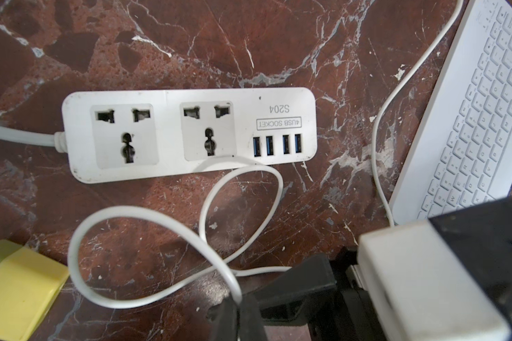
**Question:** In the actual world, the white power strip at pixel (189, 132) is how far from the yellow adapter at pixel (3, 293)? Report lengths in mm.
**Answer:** 136

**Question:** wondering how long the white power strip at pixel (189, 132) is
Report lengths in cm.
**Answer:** 15.7

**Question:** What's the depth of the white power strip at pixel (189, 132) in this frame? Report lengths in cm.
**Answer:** 14.5

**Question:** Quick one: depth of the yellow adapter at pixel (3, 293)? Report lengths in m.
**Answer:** 0.131

